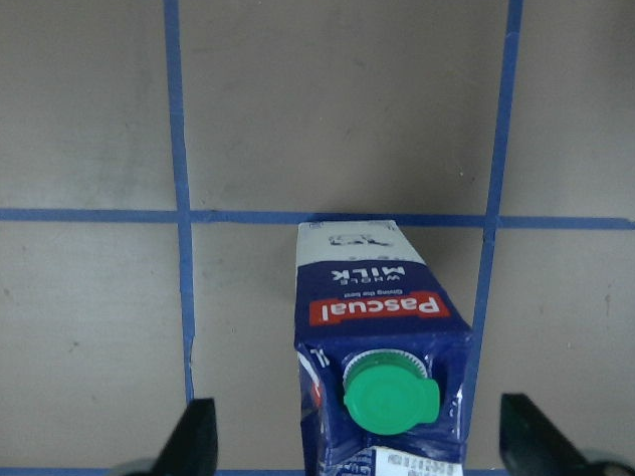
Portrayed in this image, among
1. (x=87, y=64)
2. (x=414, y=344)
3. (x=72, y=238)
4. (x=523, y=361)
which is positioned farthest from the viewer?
(x=523, y=361)

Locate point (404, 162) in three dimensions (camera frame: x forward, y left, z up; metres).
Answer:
(0.355, -0.066, 0.058)

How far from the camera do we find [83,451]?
0.416 m

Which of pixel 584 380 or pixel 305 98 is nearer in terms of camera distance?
pixel 305 98

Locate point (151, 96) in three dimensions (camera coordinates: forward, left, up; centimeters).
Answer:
(34.0, 12.1, 10.3)

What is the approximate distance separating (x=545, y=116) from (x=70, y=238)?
0.374m

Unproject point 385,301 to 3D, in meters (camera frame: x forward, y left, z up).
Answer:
(0.211, -0.031, -0.029)

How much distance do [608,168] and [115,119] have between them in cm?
37.5

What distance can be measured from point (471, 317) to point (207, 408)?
29.8 cm

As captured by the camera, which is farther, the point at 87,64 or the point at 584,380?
the point at 584,380

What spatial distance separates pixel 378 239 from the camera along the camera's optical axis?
0.297 m

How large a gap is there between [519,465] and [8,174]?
1.254ft

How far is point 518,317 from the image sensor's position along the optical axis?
0.388 metres

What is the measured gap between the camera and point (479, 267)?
377 mm

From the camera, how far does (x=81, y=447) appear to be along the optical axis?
16.32 inches

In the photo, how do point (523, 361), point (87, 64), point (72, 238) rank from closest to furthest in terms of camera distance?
1. point (87, 64)
2. point (72, 238)
3. point (523, 361)

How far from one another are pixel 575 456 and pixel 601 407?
14.58 inches

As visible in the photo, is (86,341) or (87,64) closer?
(87,64)

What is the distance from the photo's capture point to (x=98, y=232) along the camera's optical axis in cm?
36.5

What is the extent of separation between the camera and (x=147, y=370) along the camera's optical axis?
1.298ft

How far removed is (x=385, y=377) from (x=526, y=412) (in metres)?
0.061

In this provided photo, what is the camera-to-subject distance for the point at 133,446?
0.415m

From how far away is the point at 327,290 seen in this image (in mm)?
226
